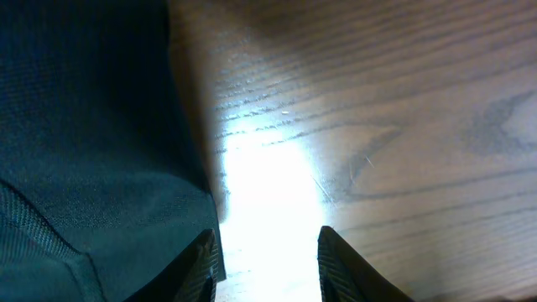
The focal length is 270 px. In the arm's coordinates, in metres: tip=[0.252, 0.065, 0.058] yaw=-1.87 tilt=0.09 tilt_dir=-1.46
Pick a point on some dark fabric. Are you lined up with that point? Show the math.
Dark fabric: at (106, 205)
Where the gripper would land: (255, 162)
Offset right in the image ≈ -0.087 m
Offset up in the image ≈ -0.023 m
Image right, in the arm's axes = (cos(yaw), sin(yaw)) = (cos(-1.87), sin(-1.87)) = (-0.295, -0.956)
Image up, in the arm's axes = (-sin(yaw), cos(yaw)) = (0.956, -0.295)
Move = offset right * image right + offset up * image up = -0.087 * (-0.295, -0.956) + (-0.023) * (0.956, -0.295) = (0.004, 0.090) m
Goal = tip + move = (0.252, 0.065) + (0.004, 0.090) = (0.256, 0.155) m
Distance to move = sqrt(0.004^2 + 0.090^2) = 0.090 m
Lined up (within 0.02 m)? 0.090 >= 0.02, so no
